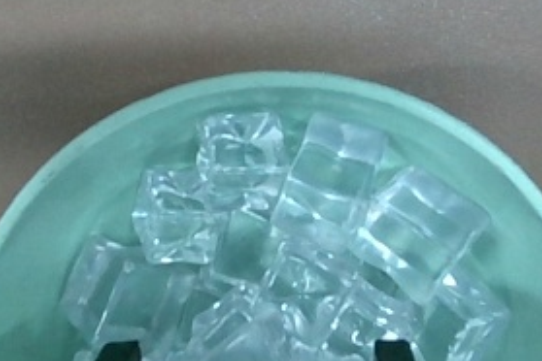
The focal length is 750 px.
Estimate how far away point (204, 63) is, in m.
0.20
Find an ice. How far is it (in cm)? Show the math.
Location: (420, 228)
Opposite edges: (384, 269), (450, 187)
Apparent size = √((450 - 384)² + (269 - 187)²) = 105 px
Actual size ≈ 2.5 cm
Distance from the camera = focal length × actual size / apparent size = 750 × 2.5 / 105 = 17.9 cm
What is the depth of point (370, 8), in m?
0.19
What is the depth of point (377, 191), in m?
0.17
